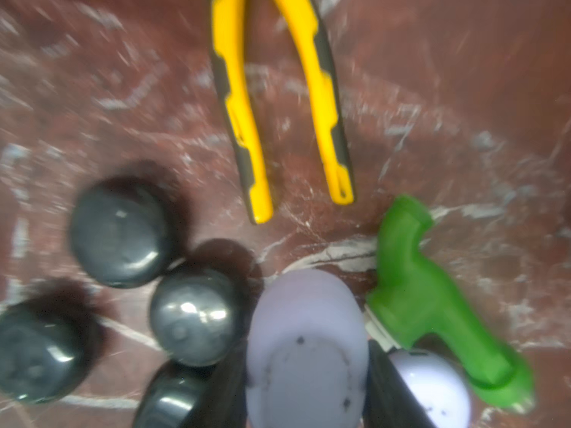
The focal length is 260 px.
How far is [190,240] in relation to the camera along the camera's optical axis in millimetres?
138

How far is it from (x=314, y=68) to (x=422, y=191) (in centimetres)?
7.5

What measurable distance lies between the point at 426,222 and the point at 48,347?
182 millimetres

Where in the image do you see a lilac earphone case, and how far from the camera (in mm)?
[306,317], 82 mm

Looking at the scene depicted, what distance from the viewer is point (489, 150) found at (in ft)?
0.387

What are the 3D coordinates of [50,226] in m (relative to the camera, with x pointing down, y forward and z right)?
(0.006, 0.143, -0.122)

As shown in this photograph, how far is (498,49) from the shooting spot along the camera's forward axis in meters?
0.111

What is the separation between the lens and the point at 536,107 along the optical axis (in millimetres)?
113

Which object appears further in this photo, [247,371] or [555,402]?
[555,402]

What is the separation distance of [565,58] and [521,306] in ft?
0.378

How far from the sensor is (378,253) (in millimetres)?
118

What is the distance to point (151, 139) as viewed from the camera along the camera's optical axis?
0.432 feet

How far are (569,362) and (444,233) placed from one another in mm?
99

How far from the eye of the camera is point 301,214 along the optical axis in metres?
0.131

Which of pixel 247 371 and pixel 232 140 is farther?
pixel 232 140

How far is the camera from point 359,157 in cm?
12.4

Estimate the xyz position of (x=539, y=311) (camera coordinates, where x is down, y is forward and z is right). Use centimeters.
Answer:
(4.8, 12.8, 13.5)
